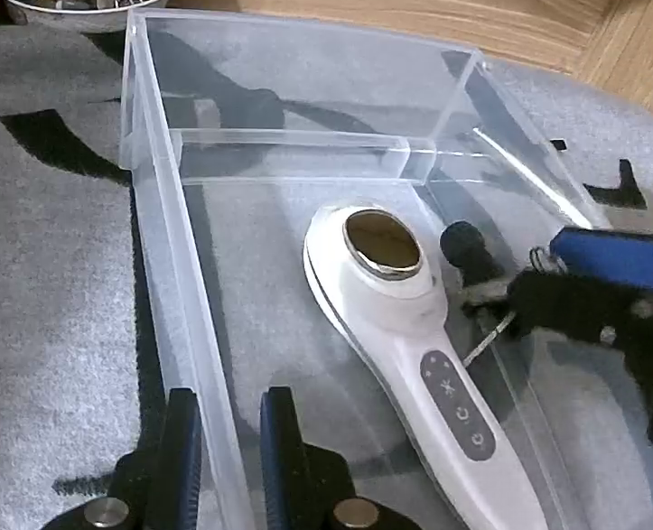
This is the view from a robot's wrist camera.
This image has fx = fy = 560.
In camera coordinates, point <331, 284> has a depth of 18.8 centimeters.
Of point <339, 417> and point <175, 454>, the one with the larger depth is point <339, 417>.
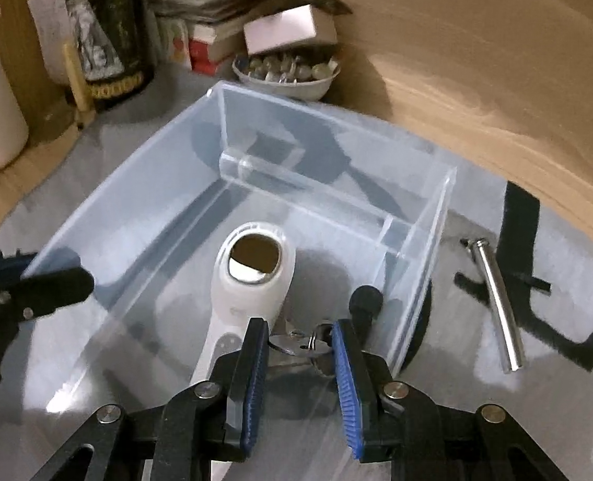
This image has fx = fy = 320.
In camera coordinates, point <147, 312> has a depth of 18.1 centimeters.
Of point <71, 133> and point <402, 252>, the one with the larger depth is point <71, 133>.
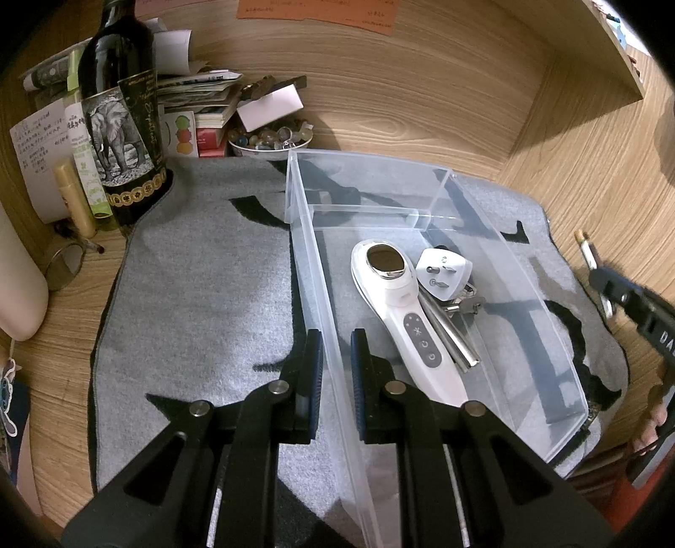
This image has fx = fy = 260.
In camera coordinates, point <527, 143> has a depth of 36.0 centimeters.
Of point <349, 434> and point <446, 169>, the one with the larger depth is point <446, 169>.
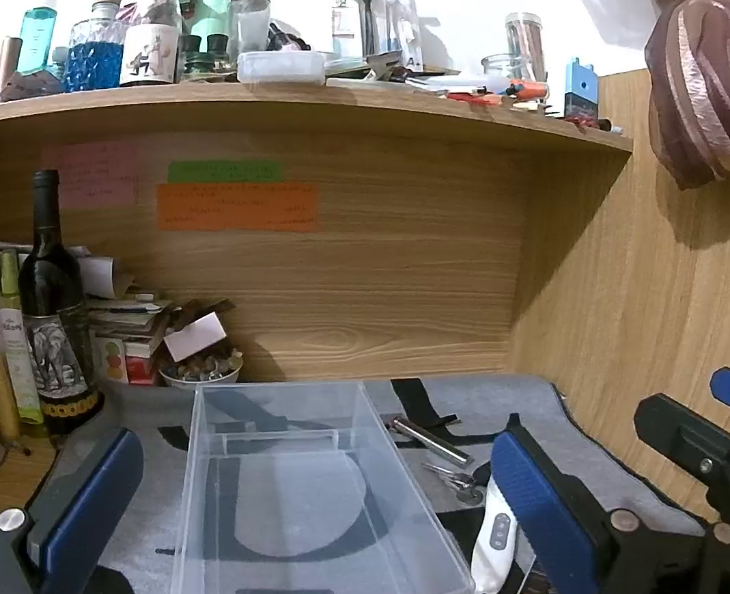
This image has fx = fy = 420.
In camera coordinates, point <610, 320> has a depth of 43.4 centimeters.
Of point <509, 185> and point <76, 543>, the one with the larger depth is point <509, 185>.
